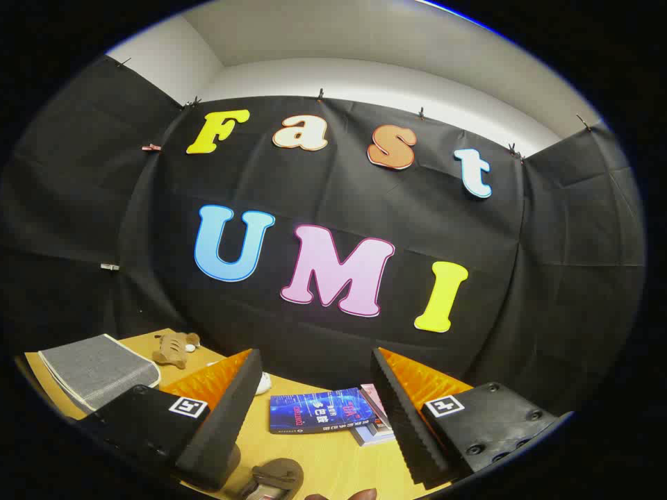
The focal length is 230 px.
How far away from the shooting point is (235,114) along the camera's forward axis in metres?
0.94

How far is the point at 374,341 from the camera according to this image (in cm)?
77.1

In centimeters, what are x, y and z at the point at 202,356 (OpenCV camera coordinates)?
(-49.2, 46.0, 66.9)

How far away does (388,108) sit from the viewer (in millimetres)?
874

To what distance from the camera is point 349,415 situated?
42.3 centimetres

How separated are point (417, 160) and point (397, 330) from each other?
774mm

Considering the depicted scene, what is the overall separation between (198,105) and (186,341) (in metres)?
1.54

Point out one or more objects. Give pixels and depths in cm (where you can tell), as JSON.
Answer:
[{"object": "book", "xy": [318, 411], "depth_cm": 44.4}, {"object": "tabletop", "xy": [329, 458]}, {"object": "folded cloth", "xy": [96, 369]}]

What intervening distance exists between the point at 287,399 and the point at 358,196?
0.81 m

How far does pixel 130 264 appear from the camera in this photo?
839 millimetres

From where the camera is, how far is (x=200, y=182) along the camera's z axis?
2.922 ft

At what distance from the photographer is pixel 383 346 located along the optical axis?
0.77 metres

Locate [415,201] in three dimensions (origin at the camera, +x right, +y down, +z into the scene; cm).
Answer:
(31.5, -21.6, 81.8)

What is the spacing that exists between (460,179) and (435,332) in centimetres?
71.6

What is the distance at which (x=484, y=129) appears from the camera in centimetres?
84.3

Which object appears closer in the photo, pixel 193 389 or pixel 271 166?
pixel 193 389

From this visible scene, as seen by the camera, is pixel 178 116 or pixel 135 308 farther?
pixel 178 116

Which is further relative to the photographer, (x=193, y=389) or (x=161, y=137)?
(x=161, y=137)
